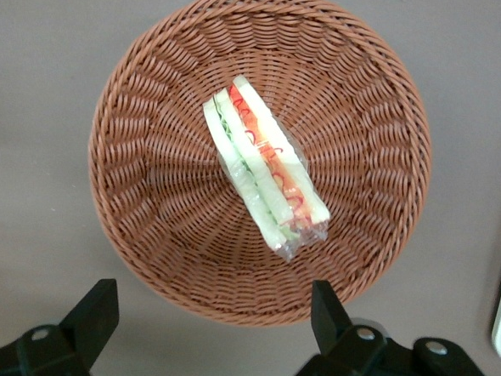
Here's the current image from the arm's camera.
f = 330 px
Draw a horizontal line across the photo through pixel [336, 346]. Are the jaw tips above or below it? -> In the photo, the jaw tips are above pixel [336, 346].
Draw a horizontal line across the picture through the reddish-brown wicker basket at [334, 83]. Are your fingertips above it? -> No.
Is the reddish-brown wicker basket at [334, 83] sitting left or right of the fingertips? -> Going by the photo, right.
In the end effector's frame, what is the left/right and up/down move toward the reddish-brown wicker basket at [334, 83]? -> Move the gripper 0.100 m right and 0.116 m up.
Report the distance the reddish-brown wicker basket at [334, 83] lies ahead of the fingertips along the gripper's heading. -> That'd be 0.163 m.
